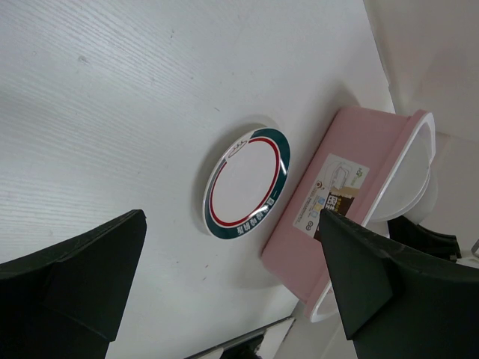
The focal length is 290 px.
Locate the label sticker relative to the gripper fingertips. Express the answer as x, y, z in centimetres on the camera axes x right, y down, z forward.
17.8, -2.3, 36.2
